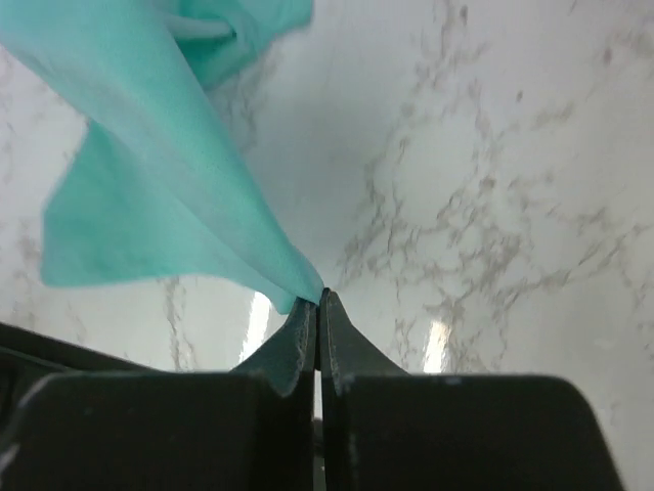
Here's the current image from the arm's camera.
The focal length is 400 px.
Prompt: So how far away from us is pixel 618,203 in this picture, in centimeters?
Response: 32.5 cm

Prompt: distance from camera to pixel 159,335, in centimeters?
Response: 36.7 cm

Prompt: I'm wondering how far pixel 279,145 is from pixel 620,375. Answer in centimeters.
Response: 34.1 cm

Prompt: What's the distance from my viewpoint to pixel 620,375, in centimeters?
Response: 30.8 cm

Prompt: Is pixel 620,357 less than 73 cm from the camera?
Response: yep

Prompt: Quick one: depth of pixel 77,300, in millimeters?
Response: 384 mm

